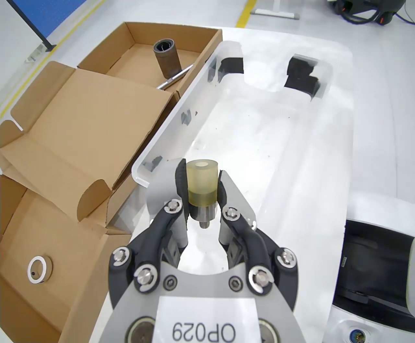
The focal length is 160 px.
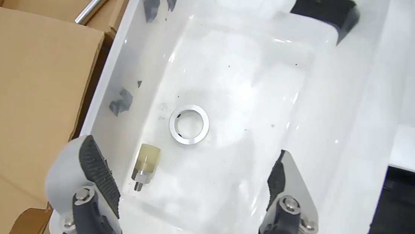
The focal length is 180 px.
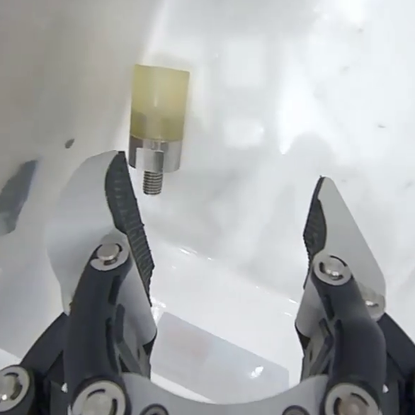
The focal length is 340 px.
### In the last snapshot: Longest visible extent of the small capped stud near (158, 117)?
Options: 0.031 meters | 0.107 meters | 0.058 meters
0.058 meters

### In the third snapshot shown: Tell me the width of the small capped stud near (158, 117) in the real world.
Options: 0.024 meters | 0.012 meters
0.024 meters

